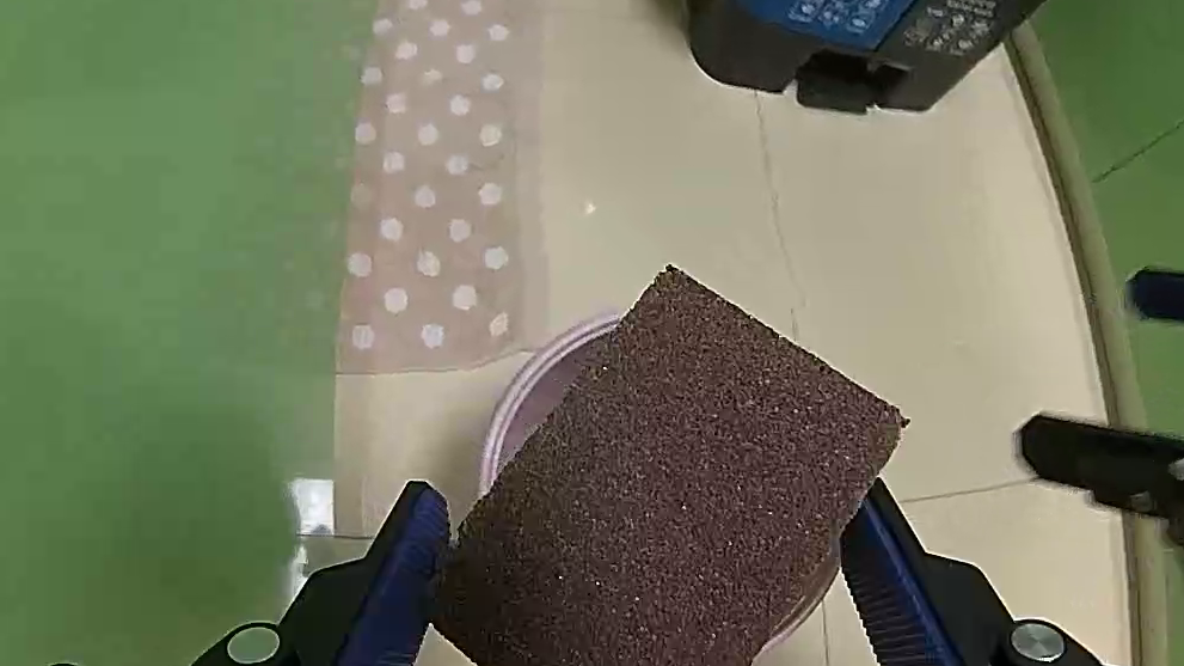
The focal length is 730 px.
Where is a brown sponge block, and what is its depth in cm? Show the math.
Pixel: (668, 517)
Endpoints: (541, 424), (786, 615)
Span in pixels = sqrt((786 - 541)^2 + (615 - 424)^2) = 311 px
Actual span ≈ 4.7 cm
Distance = focal length * actual span / span in pixels = 730 * 4.7 / 311 = 11.0 cm
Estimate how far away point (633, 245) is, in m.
0.754
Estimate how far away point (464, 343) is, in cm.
68.2
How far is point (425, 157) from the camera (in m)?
0.735
